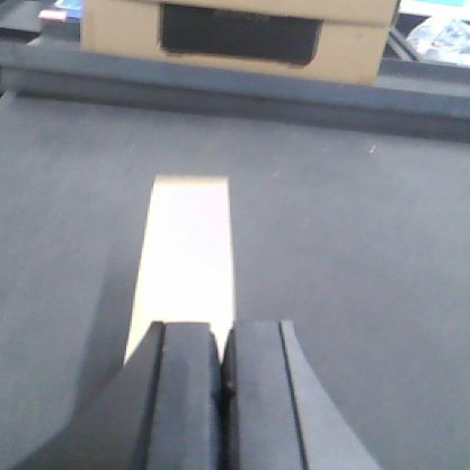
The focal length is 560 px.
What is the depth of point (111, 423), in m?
0.09
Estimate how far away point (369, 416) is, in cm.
43.1
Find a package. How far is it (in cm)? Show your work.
Pixel: (189, 251)
Endpoints: (138, 265), (233, 280)
Size in the image = √((233 − 138)² + (280 − 265)²) = 96 px
Real size ≈ 6.8 cm
Depth = focal length × real size / size in the image = 560 × 6.8 / 96 = 39.7 cm
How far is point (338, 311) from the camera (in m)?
0.53
